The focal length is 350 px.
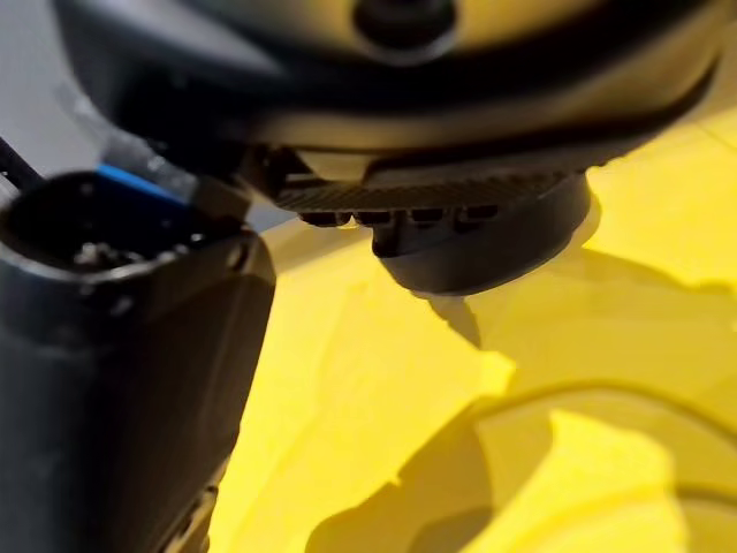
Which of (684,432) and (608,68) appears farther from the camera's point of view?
(684,432)

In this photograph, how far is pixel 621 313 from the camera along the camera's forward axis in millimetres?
141

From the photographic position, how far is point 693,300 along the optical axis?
132 millimetres

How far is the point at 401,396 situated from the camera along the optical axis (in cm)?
15.7

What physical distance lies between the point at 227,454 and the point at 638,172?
0.850 ft

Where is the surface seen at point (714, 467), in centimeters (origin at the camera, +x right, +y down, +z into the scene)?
(9.0, 4.9, 9.1)

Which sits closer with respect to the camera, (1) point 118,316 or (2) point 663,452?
(1) point 118,316

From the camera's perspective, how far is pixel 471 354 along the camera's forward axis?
0.159 meters

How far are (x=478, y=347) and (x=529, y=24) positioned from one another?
0.449ft

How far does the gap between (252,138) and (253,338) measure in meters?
0.038

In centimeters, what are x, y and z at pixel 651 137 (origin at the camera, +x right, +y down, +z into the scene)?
(4.6, -2.5, 5.8)

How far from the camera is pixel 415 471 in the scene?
0.128m

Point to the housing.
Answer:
[483,248]

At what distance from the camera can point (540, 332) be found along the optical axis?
152mm

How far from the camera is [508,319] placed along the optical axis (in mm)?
165

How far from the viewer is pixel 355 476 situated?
5.39 inches

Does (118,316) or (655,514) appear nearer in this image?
(118,316)

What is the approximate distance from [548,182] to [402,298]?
0.508 feet
